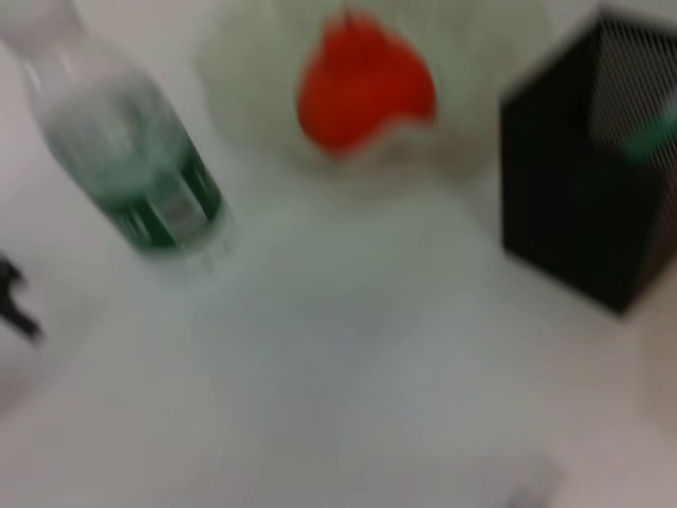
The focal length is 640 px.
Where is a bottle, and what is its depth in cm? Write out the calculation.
Location: (111, 129)
Endpoints: (65, 168), (159, 89)
Size in the image = √((159 − 65)² + (168 − 89)²) = 123 px
Real size ≈ 5.7 cm
Distance from the camera = focal length × real size / size in the image = 640 × 5.7 / 123 = 29.7 cm
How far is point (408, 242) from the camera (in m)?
0.367
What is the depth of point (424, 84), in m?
0.386
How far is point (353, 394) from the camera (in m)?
0.314
